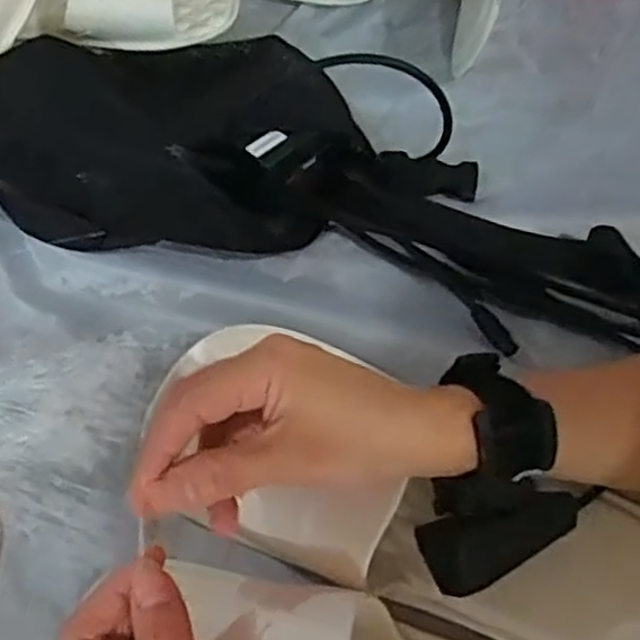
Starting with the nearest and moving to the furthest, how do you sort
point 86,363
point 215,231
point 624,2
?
point 86,363 → point 215,231 → point 624,2

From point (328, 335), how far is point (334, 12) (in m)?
0.287

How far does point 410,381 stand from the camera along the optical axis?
0.434 meters

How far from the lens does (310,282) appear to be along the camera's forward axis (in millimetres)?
465

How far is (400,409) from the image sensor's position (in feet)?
1.035

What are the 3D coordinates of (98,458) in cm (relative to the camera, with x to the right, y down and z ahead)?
(-11.4, 7.0, 40.1)

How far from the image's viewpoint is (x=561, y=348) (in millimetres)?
448

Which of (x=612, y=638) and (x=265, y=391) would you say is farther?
(x=612, y=638)

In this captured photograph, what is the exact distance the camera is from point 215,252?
47.4 cm

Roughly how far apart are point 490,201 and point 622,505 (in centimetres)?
19.7

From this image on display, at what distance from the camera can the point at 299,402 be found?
1.006ft

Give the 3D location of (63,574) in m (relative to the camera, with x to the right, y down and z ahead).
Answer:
(-0.126, 0.123, 0.386)

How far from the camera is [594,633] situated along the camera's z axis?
0.375m

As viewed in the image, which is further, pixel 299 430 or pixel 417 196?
pixel 417 196

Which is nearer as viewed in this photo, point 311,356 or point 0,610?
point 311,356

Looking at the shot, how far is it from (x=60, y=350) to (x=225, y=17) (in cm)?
28.4

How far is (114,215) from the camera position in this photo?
0.463 metres

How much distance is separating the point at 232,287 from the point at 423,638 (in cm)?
21.0

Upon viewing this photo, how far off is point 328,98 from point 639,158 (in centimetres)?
21.1

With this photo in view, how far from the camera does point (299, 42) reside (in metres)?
0.577

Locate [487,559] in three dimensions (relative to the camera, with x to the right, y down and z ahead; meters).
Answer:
(0.073, 0.105, 0.359)

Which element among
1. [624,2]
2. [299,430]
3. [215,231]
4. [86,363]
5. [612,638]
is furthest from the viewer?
[624,2]

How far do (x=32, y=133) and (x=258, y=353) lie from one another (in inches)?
9.26
